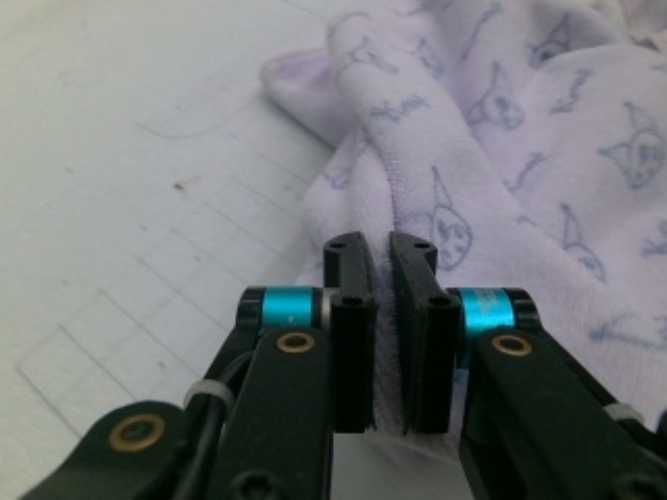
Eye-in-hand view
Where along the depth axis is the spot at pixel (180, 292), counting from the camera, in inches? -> About 7.3 in.
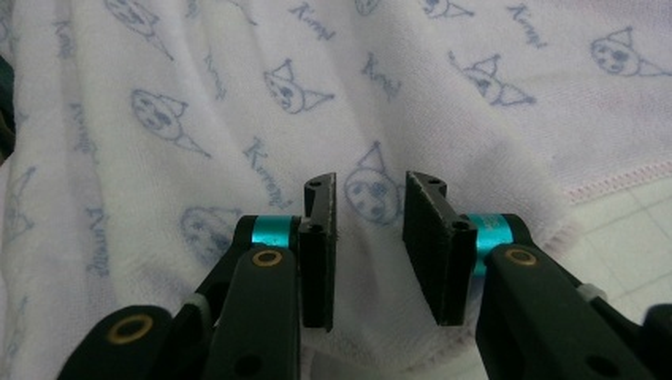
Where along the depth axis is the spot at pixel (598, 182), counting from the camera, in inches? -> About 4.6 in.
